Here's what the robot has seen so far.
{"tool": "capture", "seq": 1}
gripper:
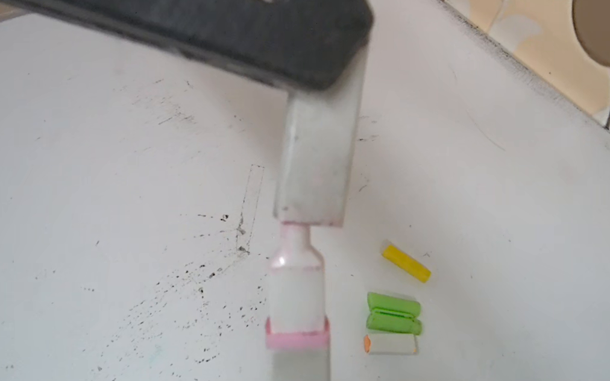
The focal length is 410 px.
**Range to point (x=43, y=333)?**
10.6 inches

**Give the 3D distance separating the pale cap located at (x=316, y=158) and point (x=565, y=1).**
22.5 inches

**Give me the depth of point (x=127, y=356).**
10.7 inches

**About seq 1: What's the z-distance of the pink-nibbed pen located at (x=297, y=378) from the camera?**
3.1 inches

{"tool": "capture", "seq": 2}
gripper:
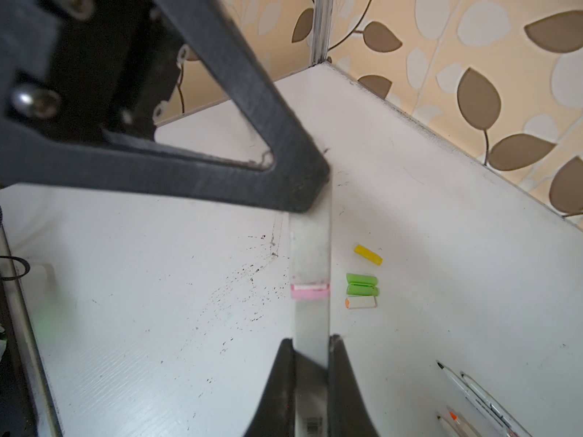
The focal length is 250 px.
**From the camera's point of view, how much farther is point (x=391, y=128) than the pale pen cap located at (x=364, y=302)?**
8.0 inches

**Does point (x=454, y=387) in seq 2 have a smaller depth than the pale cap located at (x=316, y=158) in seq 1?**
no

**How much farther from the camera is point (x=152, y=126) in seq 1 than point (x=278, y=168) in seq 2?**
12.5 inches

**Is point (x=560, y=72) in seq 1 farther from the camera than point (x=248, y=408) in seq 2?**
yes

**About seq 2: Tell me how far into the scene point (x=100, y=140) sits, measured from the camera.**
2.6 inches

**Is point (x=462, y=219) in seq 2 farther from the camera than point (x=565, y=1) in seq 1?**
no

